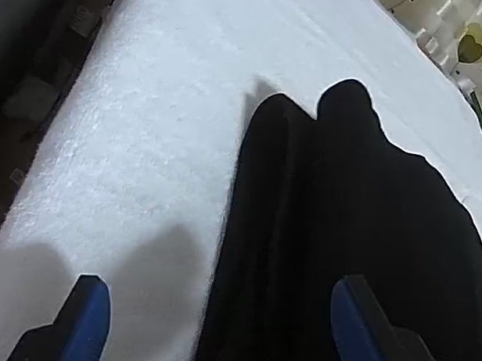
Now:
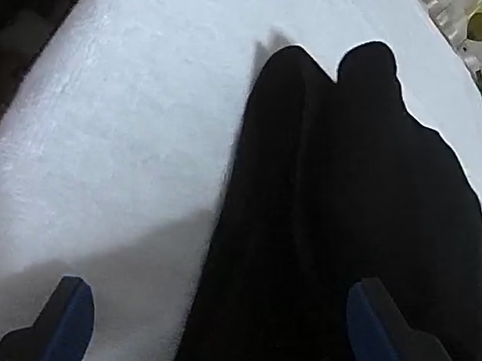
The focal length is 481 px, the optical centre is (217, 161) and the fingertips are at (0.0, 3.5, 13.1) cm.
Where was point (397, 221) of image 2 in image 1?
[380, 242]
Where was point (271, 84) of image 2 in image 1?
[259, 132]
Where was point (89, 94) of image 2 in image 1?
[97, 156]
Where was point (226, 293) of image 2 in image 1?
[230, 318]
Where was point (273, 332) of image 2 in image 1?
[274, 349]
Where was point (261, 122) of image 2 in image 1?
[252, 167]
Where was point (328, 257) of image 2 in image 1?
[319, 280]
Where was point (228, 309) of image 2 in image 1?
[232, 332]
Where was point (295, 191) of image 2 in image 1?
[286, 225]
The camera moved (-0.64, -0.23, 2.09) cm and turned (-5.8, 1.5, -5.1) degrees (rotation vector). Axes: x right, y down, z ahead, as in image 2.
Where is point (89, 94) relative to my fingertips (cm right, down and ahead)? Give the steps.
Match in image 1: (97, 156)
Lens distortion: small
Without the rotation = (97, 156) rotated by (5.8, -1.5, 5.1) degrees = (86, 96)
Disparity in x = 86 - 89 = -3 px, too small to triangulate
Depth by eye ≈ 14.5 cm
Right of the camera ≈ -4.0 cm
Down from the camera ≈ -2.1 cm
Offset = (right, down, depth) - fingertips = (-4.0, -2.1, 14.5) - (0.0, 3.5, 13.1) = (-4.0, -5.6, 1.4) cm
Between the fingers? no
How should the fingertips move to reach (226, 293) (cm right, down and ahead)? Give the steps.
Match in image 1: (230, 318)
Lens distortion: too large to triangulate
Depth by eye ≈ 14.5 cm
Right of the camera = (x - centre x) * depth / focal length = (226 - 217) * 14.5 / 481 = 0.3 cm
Down from the camera = (y - centre y) * depth / focal length = (293 - 161) * 14.5 / 481 = 4.0 cm
Offset = (right, down, depth) - fingertips = (0.3, 4.0, 14.5) - (0.0, 3.5, 13.1) = (0.3, 0.5, 1.4) cm
Between the fingers? maybe
